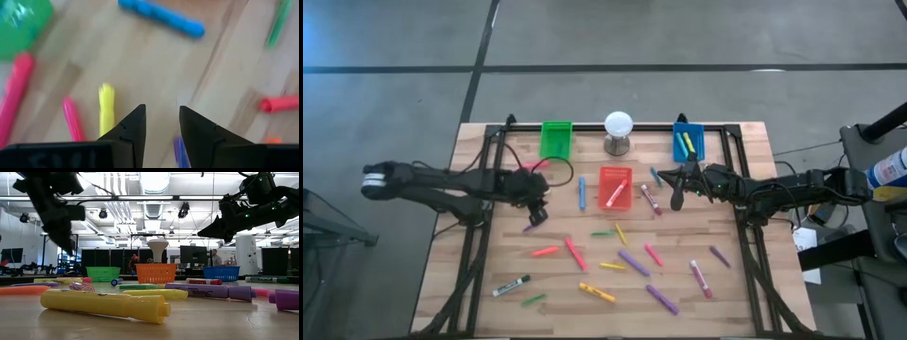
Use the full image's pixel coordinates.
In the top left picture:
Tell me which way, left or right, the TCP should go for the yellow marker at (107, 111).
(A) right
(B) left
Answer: (B)
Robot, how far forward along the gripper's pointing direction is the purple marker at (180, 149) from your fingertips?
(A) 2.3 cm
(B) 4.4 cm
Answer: (B)
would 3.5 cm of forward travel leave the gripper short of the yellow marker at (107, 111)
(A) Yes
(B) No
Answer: (A)
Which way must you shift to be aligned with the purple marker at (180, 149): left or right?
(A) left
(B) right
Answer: (B)
